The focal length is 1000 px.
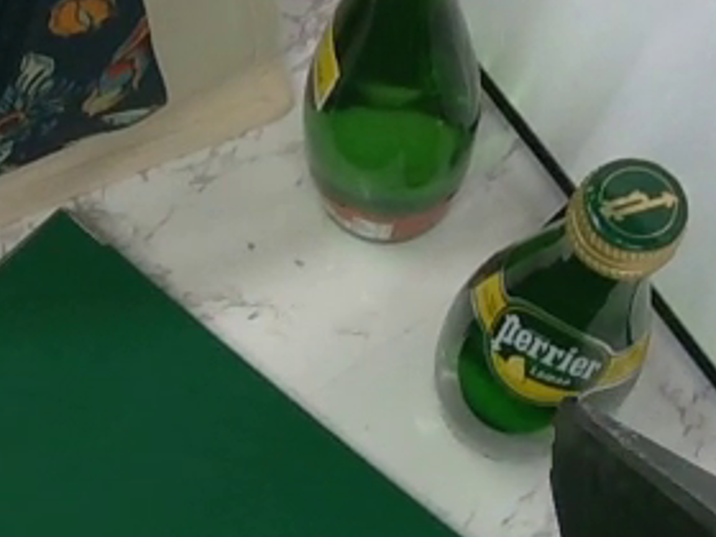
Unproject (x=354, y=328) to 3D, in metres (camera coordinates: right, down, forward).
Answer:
(-0.002, 0.026, 0.431)

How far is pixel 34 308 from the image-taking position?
0.41 meters

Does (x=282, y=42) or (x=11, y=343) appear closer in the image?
(x=11, y=343)

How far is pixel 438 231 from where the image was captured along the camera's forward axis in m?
0.45

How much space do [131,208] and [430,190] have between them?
0.14 m

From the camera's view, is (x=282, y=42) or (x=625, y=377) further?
(x=282, y=42)

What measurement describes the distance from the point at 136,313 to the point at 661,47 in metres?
0.24

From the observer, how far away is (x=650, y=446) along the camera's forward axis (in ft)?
0.43

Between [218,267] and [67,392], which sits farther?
[218,267]

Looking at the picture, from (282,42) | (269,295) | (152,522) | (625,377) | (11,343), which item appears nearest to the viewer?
(625,377)

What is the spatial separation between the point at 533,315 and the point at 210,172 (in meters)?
0.21

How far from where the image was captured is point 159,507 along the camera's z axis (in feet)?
1.25

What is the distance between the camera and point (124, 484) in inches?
15.07

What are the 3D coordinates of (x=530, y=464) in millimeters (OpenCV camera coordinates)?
(70, 80, 412)

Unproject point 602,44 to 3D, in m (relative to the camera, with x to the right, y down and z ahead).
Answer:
(0.097, -0.090, 0.413)

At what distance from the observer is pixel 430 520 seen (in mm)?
399

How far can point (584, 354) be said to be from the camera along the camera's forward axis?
296 millimetres

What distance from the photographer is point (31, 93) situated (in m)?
0.36

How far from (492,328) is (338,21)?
11.3 centimetres

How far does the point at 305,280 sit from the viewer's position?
0.44m

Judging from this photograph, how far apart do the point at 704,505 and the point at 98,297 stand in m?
0.35

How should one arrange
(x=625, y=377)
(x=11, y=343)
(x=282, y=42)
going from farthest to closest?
(x=282, y=42), (x=11, y=343), (x=625, y=377)

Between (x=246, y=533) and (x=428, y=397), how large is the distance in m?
0.10
